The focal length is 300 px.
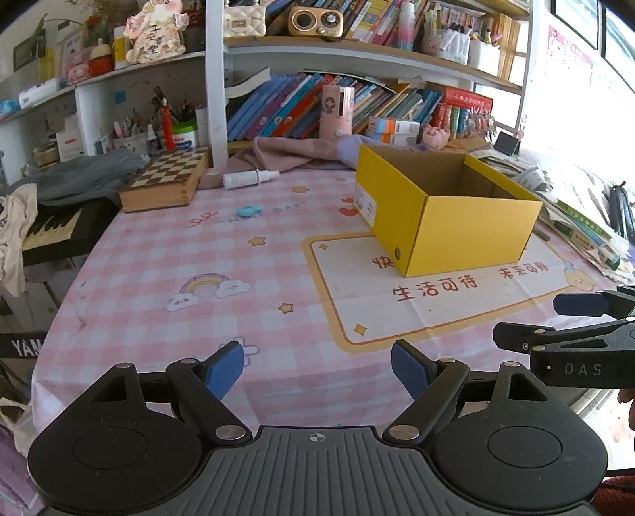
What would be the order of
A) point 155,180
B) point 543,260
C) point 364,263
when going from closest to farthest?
point 364,263, point 543,260, point 155,180

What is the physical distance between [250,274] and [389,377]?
21.6 centimetres

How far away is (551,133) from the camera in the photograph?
1109 millimetres

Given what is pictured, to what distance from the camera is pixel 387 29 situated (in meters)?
0.61

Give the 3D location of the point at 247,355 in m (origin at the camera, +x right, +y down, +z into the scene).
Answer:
(-0.072, 0.081, 0.283)

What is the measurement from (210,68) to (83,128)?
43.3 centimetres

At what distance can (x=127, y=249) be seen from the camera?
1.352 feet

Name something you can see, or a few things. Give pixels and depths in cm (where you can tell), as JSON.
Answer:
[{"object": "wooden chessboard case", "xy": [166, 180], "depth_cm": 50.7}, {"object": "bookshelf", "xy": [357, 106]}]

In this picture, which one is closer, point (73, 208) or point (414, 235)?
point (414, 235)

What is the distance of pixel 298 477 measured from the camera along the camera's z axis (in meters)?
0.05

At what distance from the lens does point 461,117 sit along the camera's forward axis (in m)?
0.83

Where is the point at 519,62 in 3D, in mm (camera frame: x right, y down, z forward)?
(697, -737, 653)

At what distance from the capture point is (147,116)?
0.77 meters

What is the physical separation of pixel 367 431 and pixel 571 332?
5.70 inches

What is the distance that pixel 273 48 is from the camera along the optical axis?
25.06 inches

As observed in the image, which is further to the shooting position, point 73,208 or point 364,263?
point 73,208

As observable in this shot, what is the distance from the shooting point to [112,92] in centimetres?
69.5

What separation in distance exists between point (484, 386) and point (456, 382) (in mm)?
13
